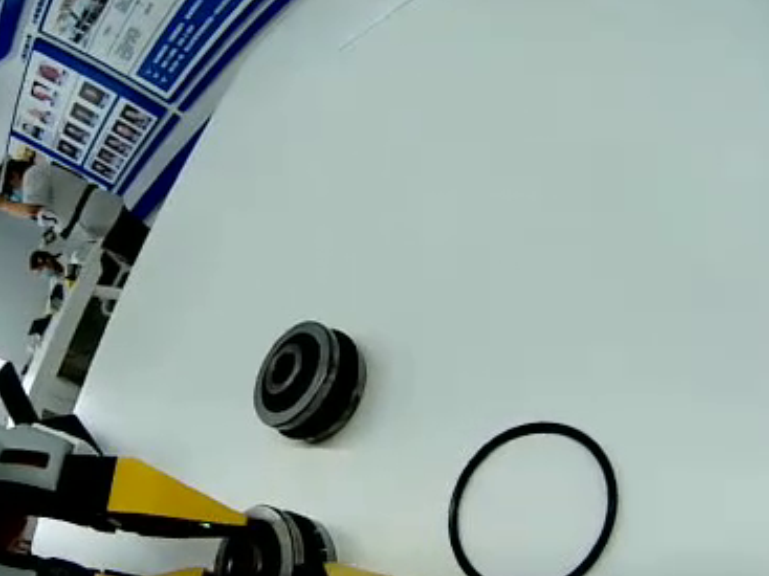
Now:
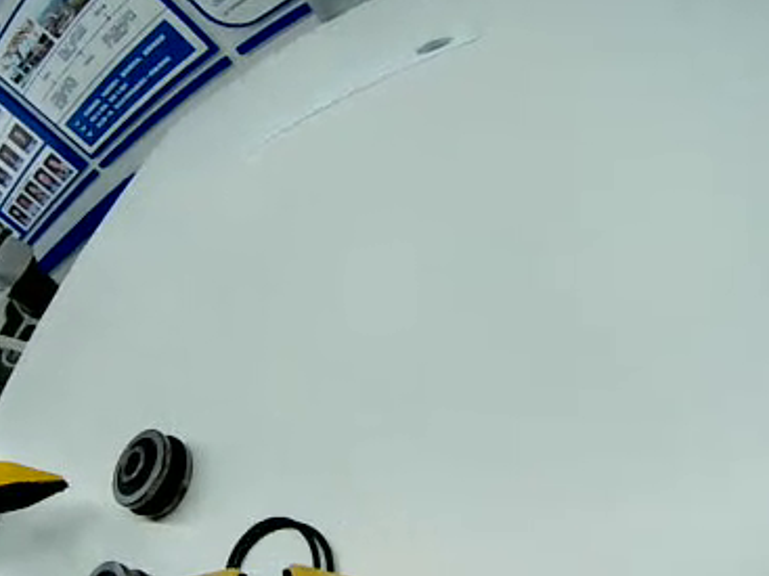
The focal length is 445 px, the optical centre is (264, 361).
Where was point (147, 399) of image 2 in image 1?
[284, 298]
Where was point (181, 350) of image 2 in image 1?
[321, 237]
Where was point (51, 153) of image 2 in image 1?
[126, 105]
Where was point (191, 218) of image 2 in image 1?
[300, 114]
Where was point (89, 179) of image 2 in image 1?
[169, 124]
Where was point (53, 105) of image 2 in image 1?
[119, 58]
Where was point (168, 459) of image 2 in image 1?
[336, 359]
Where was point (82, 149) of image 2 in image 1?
[158, 96]
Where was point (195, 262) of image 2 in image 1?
[318, 149]
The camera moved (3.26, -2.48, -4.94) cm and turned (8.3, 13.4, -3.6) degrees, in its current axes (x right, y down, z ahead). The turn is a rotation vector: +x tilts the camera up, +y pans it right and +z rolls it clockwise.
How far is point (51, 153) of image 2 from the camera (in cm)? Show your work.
Match in image 1: (126, 105)
Lens distortion: too large to triangulate
Depth: about 242.6 cm
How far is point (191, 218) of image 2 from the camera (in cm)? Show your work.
Match in image 1: (300, 114)
Lens distortion: too large to triangulate
Depth: about 43.9 cm
